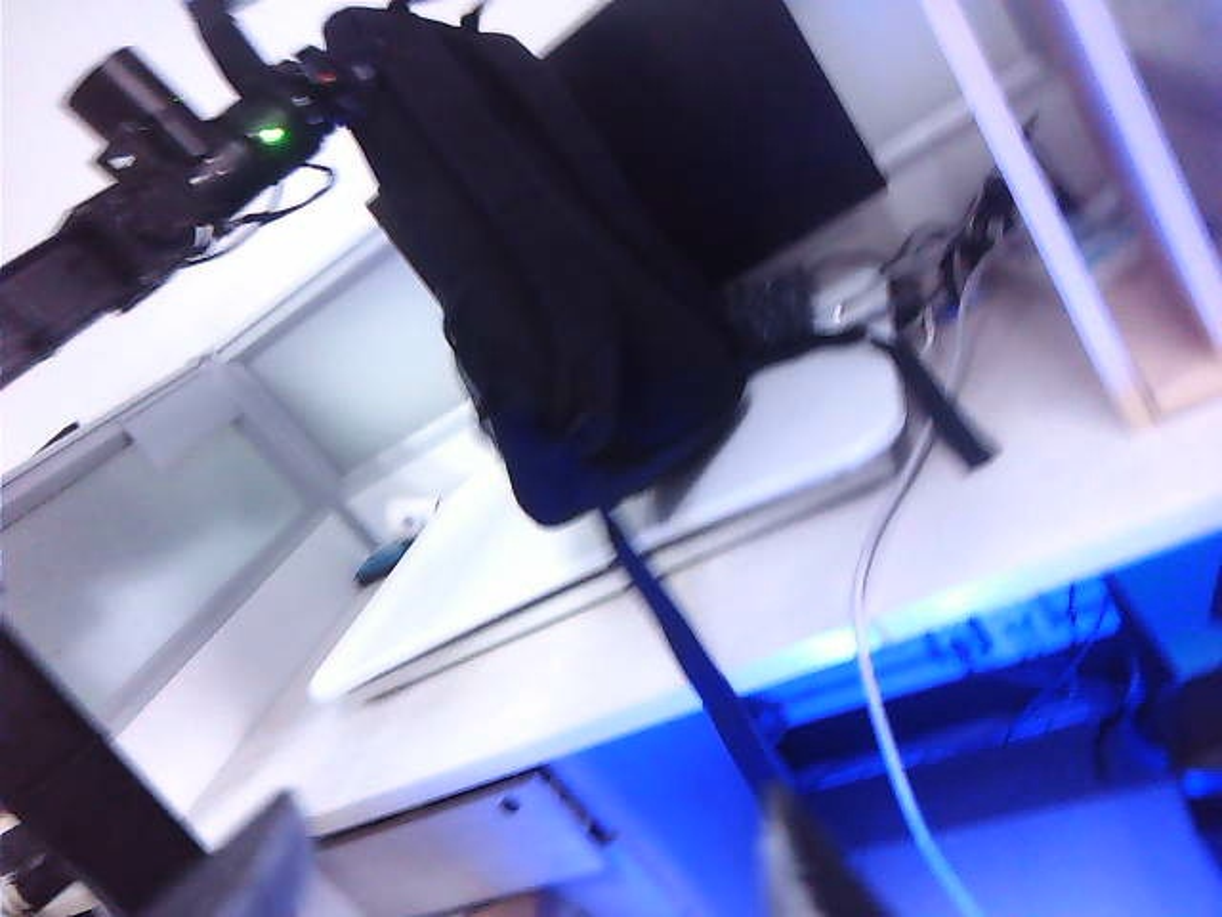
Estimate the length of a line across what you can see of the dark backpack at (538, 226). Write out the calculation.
Real size ~ 20.9 cm
Opposite edges: (428, 282), (624, 184)
Size in pixels = sqrt((624 - 428)**2 + (282 - 184)**2) = 219 px
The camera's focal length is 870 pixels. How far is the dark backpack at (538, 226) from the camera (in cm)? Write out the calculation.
Distance from the camera = focal length * real size / size in pixels = 870 * 20.9 / 219 = 83.0 cm
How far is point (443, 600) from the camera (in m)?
0.990
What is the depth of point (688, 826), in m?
1.114
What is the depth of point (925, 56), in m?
0.977
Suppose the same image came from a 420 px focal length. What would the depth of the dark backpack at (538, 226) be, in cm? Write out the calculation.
Distance from the camera = focal length * real size / size in pixels = 420 * 20.9 / 219 = 40.1 cm
